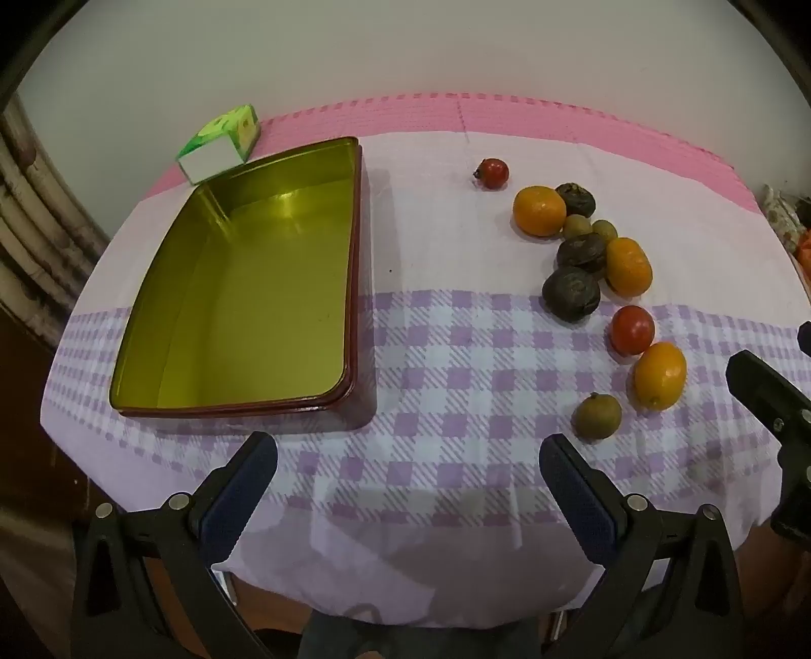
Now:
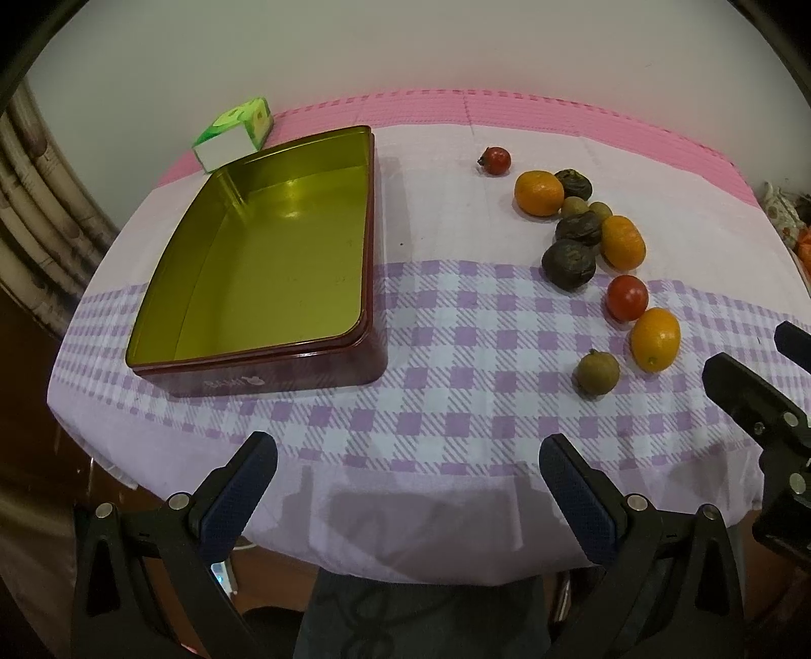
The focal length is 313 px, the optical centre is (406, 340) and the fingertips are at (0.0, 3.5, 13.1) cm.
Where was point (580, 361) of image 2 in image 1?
[580, 404]
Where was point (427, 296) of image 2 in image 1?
[417, 332]
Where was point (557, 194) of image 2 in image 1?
[559, 213]
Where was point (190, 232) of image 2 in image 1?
[172, 254]
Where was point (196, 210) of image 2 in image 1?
[178, 230]
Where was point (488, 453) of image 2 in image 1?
[483, 503]
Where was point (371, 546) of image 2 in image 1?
[362, 589]
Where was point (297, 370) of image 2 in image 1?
[283, 417]
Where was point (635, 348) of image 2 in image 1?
[638, 384]
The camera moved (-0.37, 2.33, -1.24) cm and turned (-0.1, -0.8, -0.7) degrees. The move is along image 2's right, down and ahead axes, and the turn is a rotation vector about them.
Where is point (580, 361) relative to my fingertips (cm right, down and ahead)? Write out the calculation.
Same point in image 1: (580, 404)
Lens distortion: too large to triangulate
Estimated depth ~ 16.6 cm
Right of the camera ~ 10.4 cm
Down from the camera ~ 1.2 cm
Offset = (right, down, depth) - fingertips = (10.4, 1.2, 16.6) - (0.0, 3.5, 13.1) = (10.4, -2.3, 3.5) cm
Would closing now pinch that exact spot? no
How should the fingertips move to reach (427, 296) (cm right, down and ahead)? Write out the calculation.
Same point in image 1: (417, 332)
Lens distortion: small
Corrected for the turn = (417, 332) rotated by (0.1, 0.8, 0.7) degrees = (421, 332)
Parallax in y = 332 - 296 = 36 px
Pixels from centre = 332 - 340 = -8 px
Depth = (focal length * move down - pixels from centre * move ahead) / parallax = (313 * 2.33 - (-8) * (-1.24)) / 36 = (729.29 - 9.92) / 36 = 719.37 / 36 = 20.0 cm
Right of the camera = (x - centre x) * depth / focal length = (427 - 406) * 20.0 / 313 = 1.3 cm
Down from the camera = (y - centre y) * depth / focal length = (296 - 340) * 20.0 / 313 = -2.8 cm
Offset = (right, down, depth) - fingertips = (1.3, -2.8, 20.0) - (0.0, 3.5, 13.1) = (1.3, -6.3, 6.9) cm
Would closing now pinch that exact spot? no
